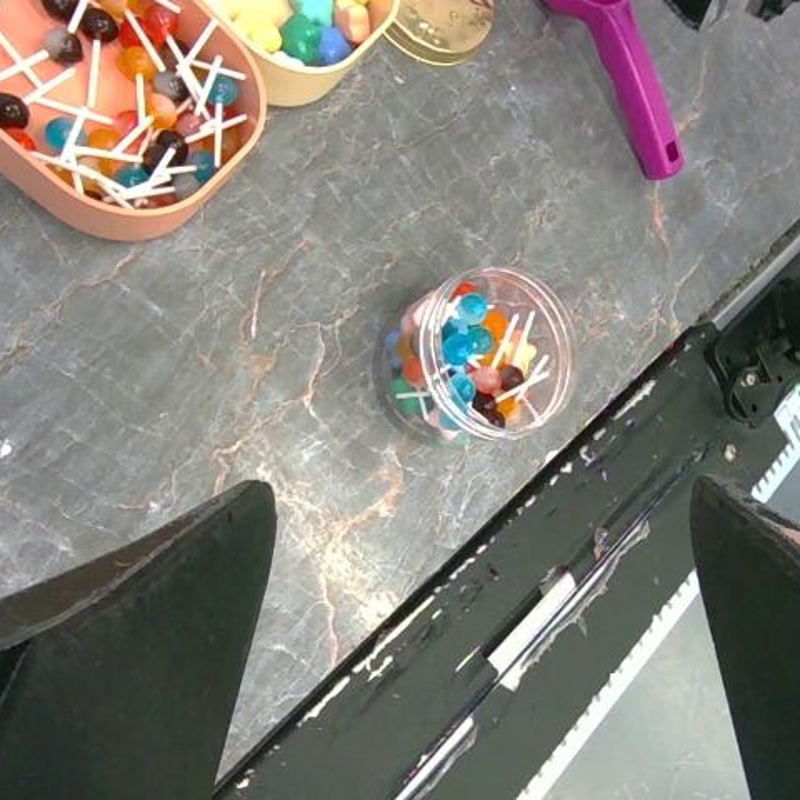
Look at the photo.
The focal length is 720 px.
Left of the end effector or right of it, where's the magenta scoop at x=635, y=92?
Right, judging by the image.

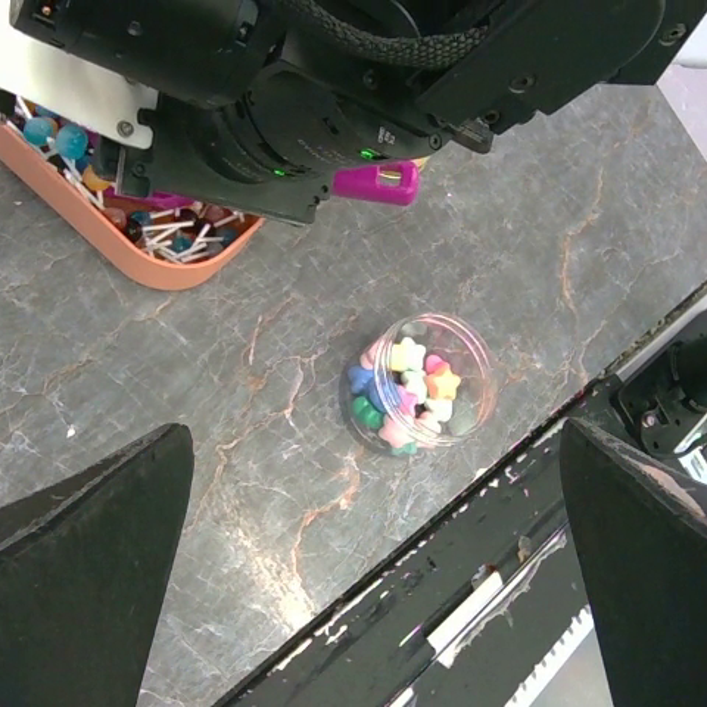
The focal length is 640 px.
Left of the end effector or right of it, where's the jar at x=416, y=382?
Right, judging by the image.

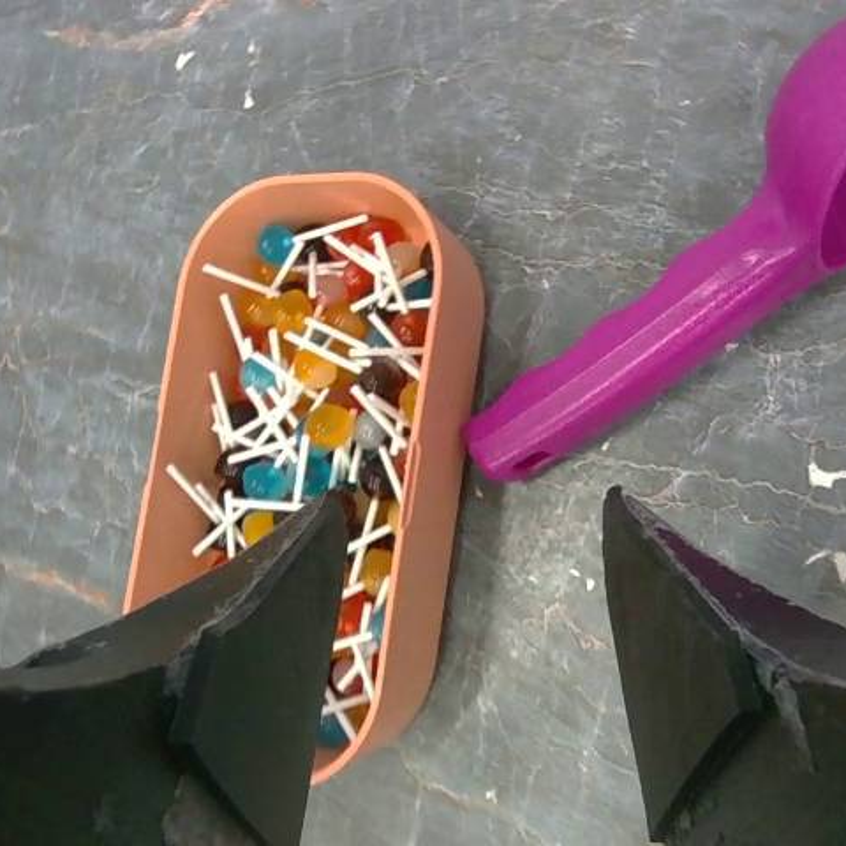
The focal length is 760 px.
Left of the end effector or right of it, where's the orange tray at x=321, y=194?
Left, judging by the image.

